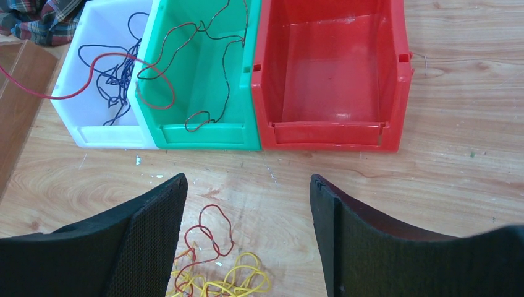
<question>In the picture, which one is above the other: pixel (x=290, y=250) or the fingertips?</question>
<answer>The fingertips.</answer>
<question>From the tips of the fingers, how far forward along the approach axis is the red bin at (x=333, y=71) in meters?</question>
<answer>Approximately 0.17 m.</answer>
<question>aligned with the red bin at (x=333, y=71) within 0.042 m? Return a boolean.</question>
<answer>False</answer>
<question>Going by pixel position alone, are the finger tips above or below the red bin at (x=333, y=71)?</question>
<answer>Below.</answer>
